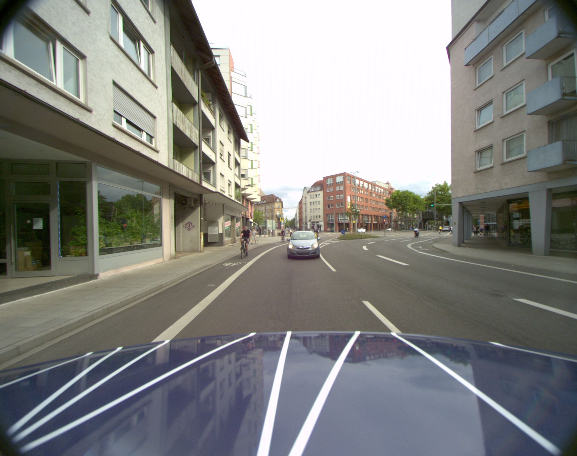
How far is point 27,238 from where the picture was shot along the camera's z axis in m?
6.74

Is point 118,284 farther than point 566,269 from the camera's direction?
No

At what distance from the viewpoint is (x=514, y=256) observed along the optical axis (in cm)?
1076

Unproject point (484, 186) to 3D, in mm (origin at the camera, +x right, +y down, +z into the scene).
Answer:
(12731, -2851, 13236)

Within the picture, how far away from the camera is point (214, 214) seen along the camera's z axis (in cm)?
1771

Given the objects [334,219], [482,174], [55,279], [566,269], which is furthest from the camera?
[334,219]

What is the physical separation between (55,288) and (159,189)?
514cm

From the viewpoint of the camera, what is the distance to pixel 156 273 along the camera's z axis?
24.5 ft

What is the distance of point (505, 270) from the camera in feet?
25.1

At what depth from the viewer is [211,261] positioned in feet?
35.0

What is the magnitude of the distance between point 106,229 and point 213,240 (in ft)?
36.4

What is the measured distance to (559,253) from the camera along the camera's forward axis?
1094 centimetres

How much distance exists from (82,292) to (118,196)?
5.95 m

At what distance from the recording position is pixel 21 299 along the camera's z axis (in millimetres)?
4205

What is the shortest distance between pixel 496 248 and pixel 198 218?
19.9 metres

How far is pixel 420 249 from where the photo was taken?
15135mm

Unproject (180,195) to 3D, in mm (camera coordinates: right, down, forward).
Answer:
(-5944, -1890, 11040)

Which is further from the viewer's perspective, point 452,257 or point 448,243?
point 448,243

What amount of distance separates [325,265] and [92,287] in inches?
295

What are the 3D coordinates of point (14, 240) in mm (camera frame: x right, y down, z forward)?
(-7437, 281, 5484)

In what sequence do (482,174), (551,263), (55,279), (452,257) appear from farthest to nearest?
1. (482,174)
2. (452,257)
3. (551,263)
4. (55,279)

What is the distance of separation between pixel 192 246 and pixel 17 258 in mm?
7252

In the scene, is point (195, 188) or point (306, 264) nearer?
point (306, 264)
